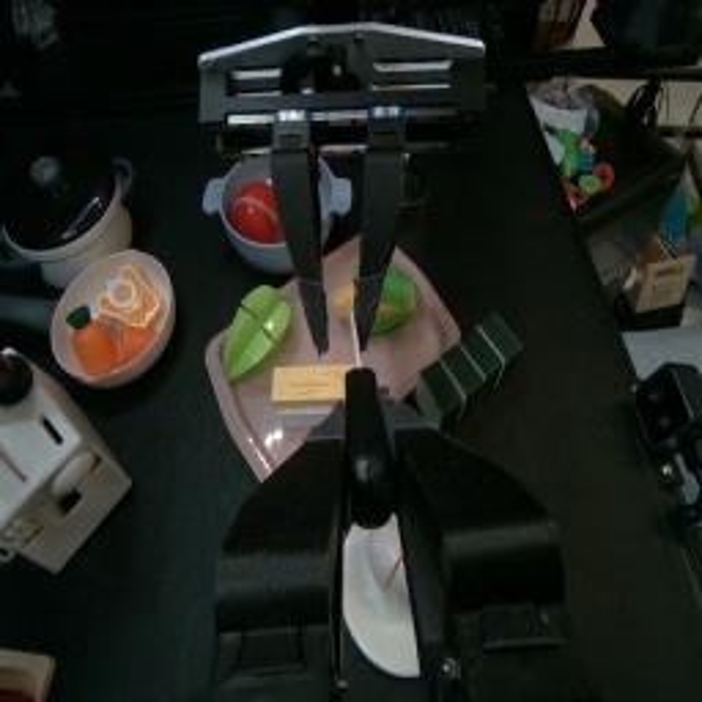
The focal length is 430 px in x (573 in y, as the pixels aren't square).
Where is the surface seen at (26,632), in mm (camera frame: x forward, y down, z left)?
(327, 160, 251)

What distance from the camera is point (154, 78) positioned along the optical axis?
62.5 centimetres

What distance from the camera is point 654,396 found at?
35.6cm

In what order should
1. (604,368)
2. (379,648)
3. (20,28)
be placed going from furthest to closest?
(20,28)
(604,368)
(379,648)

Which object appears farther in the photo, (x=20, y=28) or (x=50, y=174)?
(x=20, y=28)

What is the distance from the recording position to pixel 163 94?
0.599 meters

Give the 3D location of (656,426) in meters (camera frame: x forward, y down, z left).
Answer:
(0.353, 0.045, -0.252)

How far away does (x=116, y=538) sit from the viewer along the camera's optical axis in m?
0.355

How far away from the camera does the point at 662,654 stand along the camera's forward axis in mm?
309

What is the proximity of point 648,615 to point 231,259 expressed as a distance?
1.489 feet

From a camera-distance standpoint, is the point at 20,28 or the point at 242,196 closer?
the point at 242,196

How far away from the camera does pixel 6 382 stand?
0.834ft

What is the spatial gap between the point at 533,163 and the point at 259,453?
0.420 metres

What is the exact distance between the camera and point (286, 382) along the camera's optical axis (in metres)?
0.376

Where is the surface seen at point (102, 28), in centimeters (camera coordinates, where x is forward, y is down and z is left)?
(68.6, -39.5, 40.3)

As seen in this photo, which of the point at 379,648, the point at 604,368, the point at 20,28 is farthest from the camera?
the point at 20,28

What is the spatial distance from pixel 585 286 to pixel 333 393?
0.928 ft

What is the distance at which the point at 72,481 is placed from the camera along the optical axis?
28.3 cm

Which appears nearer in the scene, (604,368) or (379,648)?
(379,648)

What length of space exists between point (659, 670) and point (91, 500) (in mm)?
436

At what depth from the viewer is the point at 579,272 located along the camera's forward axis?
455mm

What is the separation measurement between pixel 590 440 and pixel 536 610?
1.166ft

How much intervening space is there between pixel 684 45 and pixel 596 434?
48.9 cm
